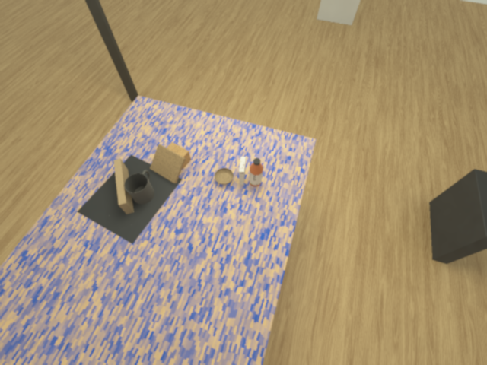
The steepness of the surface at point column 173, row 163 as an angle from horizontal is 42 deg.
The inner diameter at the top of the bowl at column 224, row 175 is 86 mm.
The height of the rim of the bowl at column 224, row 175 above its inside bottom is 19 mm.
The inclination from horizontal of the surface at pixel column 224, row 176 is 1 deg.
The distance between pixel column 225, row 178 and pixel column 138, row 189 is 406 mm.
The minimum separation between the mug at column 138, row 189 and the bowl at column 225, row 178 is 282 mm.
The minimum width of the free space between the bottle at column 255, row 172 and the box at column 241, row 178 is 22 mm.
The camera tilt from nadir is 32 deg.
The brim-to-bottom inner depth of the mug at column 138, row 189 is 100 mm.
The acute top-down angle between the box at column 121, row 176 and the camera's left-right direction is 71 deg.
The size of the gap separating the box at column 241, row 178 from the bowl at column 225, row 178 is 30 mm.
